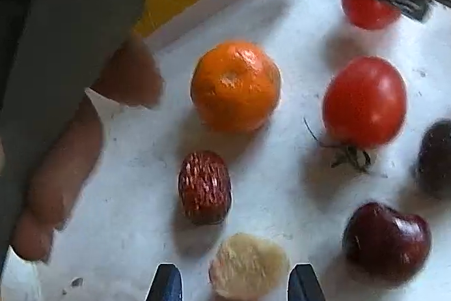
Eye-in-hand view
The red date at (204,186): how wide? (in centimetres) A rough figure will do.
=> About 2 cm, judging by the image.
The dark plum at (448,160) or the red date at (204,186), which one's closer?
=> The dark plum is closer to the camera.
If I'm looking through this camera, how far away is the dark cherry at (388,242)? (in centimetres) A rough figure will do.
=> That's 12 cm.
